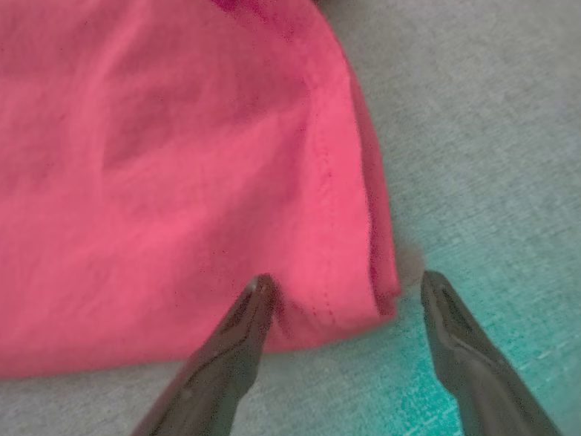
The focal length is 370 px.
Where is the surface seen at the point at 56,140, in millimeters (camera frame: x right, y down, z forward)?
(-73, -24, 127)

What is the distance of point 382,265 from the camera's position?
9.3 cm

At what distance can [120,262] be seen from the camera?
0.109 m

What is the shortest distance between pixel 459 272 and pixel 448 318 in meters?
0.021

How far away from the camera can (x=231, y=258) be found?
106 mm

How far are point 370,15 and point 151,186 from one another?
3.96 inches

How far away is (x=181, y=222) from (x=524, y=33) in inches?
5.15

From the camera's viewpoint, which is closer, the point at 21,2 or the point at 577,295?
the point at 577,295

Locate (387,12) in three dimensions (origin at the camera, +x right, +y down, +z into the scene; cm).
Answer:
(3.7, -7.7, 14.0)

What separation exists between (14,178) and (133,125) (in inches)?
1.80

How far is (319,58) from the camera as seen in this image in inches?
4.53

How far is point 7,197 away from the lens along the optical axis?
127 mm

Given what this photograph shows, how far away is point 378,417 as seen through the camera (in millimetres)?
93

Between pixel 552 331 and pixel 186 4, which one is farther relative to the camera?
pixel 186 4

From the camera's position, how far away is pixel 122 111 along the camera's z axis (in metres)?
0.116

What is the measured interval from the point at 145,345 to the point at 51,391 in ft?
0.101

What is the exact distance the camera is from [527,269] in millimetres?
94

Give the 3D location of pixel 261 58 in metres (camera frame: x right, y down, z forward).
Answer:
(-0.008, -0.048, 0.117)

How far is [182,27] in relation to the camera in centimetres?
11.4

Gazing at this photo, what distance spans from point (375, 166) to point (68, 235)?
3.63 inches
